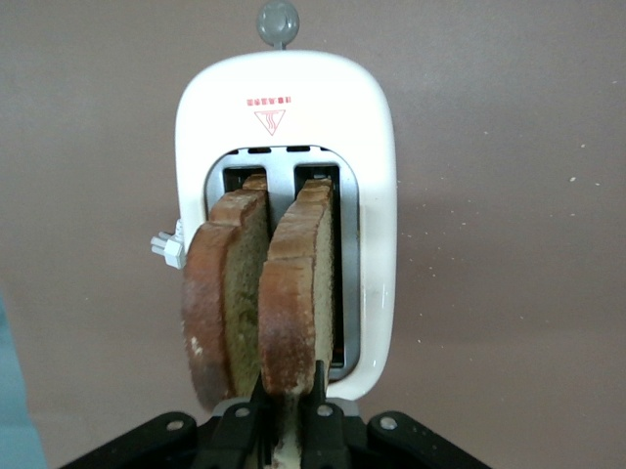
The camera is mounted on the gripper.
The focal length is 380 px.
- The spot at pixel (217, 57) and the spot at pixel (300, 258): which of them is farther from the lens? Reply in plain English.
- The spot at pixel (217, 57), by depth.
- How far off is the spot at pixel (399, 377) from whoever took this picture? Round it. Reply in plain English.
- Roughly 42 cm from the viewpoint.
- Checking: how far is the spot at pixel (202, 453) from my camera right now? Round it. Reply in plain English.
- The camera is 9 cm from the spot at pixel (202, 453).
- The spot at pixel (265, 335) and the spot at pixel (457, 352): which of them is farther from the lens? Reply in plain English.
- The spot at pixel (457, 352), it's more distant.
- If I drew a straight line from the spot at pixel (529, 162) to the spot at pixel (300, 258), how long would it be? Round it. Reply in plain English.
- Close to 30 cm.
- please estimate depth for the spot at pixel (529, 162)
Round it. Reply in plain English.
- That's 35 cm.
